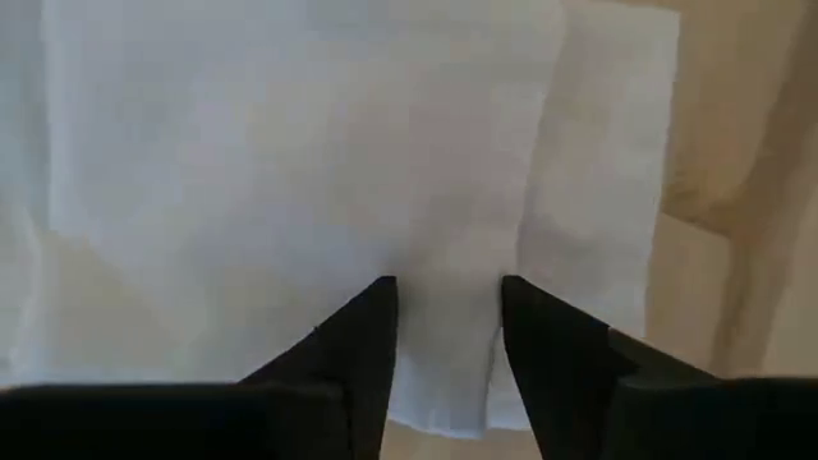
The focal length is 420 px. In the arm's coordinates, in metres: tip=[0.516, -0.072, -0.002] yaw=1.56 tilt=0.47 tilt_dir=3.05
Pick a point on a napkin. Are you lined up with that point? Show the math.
Napkin: at (294, 166)
Where the gripper would land: (447, 301)
Error right in the picture ≈ -0.040 m
Error up in the picture ≈ 0.035 m
Picture right, in the arm's axes = (cos(yaw), sin(yaw)) = (cos(1.56), sin(1.56)) = (0.011, 1.000)
Picture up, in the arm's axes = (-sin(yaw), cos(yaw)) = (-1.000, 0.011)
Move = error right × picture right + error up × picture up = -0.040 × (0.011, 1.000) + 0.035 × (-1.000, 0.011) = (-0.035, -0.040) m
Target = tip + move = (0.516, -0.072) + (-0.035, -0.040) = (0.481, -0.112) m
Distance to move = √((-0.035)² + (-0.040)²) = 0.053 m
Lined up (within 0.02 m)? 0.053 ≥ 0.02, so no
